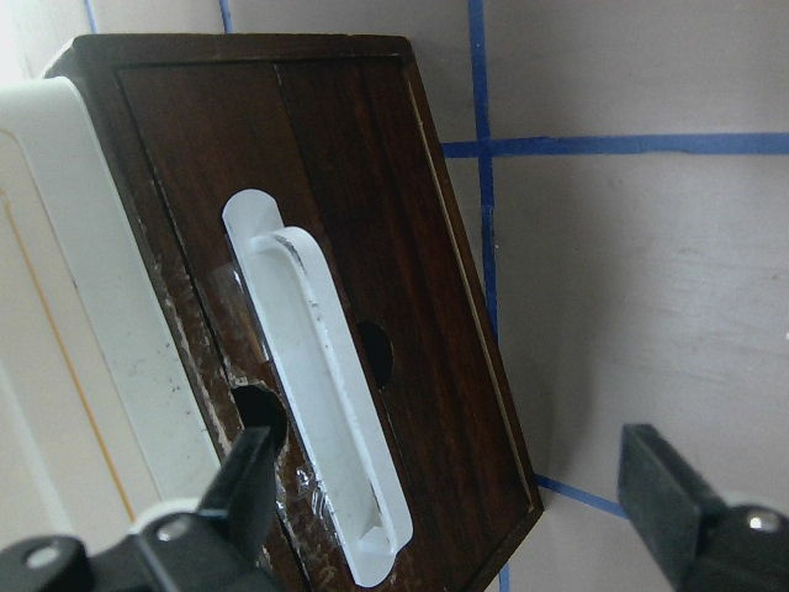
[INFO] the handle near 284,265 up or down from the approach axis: up
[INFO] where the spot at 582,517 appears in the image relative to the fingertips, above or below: below
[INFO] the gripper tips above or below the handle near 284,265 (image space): below
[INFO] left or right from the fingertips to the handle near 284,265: left
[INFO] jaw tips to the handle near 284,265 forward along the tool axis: 11 centimeters
